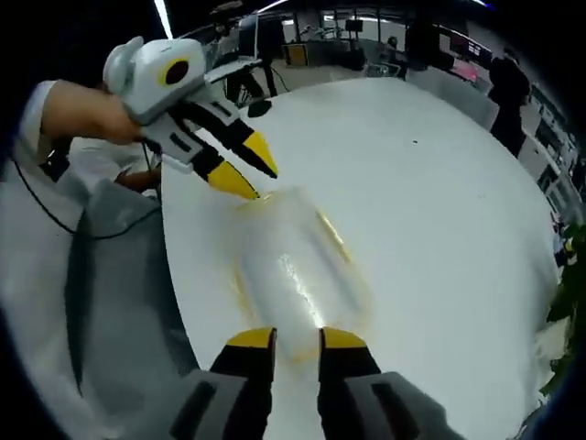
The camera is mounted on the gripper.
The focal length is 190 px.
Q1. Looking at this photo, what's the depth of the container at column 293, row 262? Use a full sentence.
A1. From the lens, the container at column 293, row 262 is about 0.260 m away.

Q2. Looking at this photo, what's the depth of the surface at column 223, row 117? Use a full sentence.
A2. From the lens, the surface at column 223, row 117 is about 0.153 m away.

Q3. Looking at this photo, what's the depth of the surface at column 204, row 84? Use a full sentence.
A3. From the lens, the surface at column 204, row 84 is about 0.138 m away.

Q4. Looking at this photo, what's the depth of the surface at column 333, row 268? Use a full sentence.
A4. From the lens, the surface at column 333, row 268 is about 0.249 m away.

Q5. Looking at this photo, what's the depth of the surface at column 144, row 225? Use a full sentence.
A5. From the lens, the surface at column 144, row 225 is about 0.324 m away.

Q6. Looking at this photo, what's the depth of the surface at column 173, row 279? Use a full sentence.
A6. From the lens, the surface at column 173, row 279 is about 0.270 m away.

